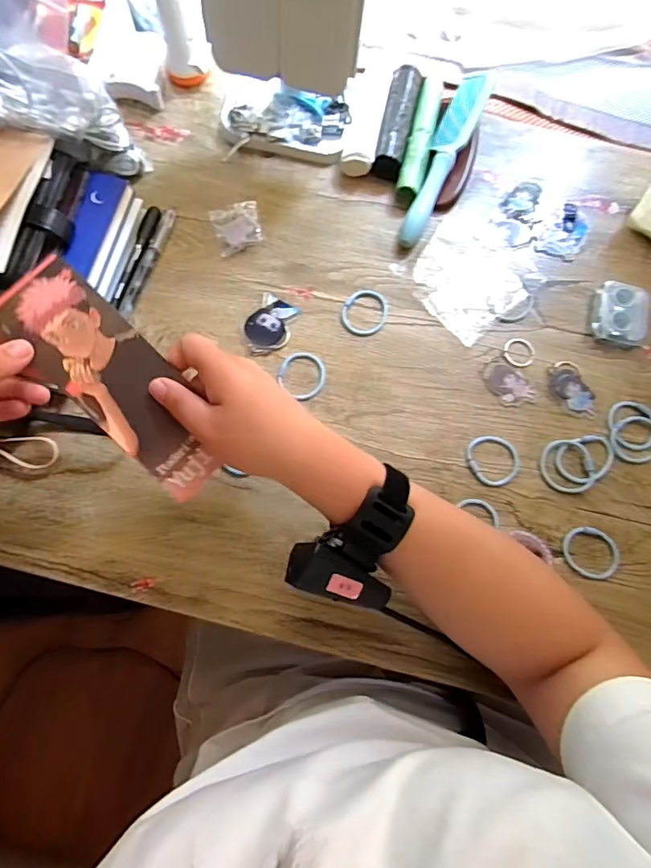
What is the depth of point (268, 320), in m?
0.477
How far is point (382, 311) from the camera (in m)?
0.486
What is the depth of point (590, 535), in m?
0.436
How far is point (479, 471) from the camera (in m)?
0.453
